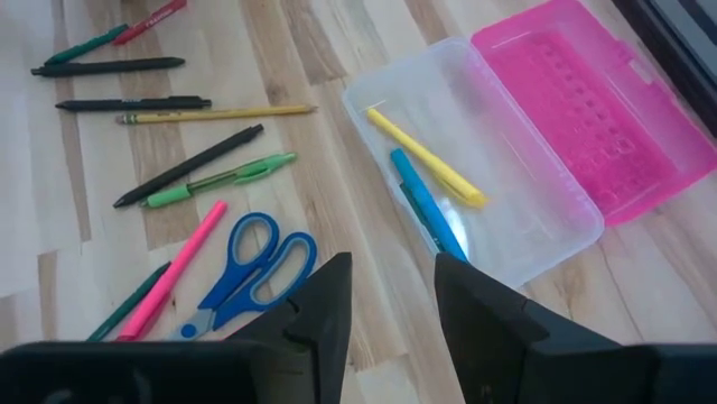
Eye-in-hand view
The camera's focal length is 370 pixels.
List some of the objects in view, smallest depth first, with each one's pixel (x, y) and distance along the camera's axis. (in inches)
- pink highlighter: [147, 313], 11.1 in
- dark green pen: [140, 293], 11.4 in
- blue scissors: [232, 295], 11.4 in
- blue marker: [420, 193], 12.3 in
- yellow highlighter: [463, 190], 12.4 in
- black pen: [171, 175], 12.6 in
- green mechanical pencil: [254, 171], 12.8 in
- yellow pencil: [191, 116], 13.5 in
- black pen: [170, 102], 13.6 in
- plastic pencil box: [568, 134], 13.6 in
- black pen: [65, 70], 13.9 in
- dark green pen: [64, 56], 14.2 in

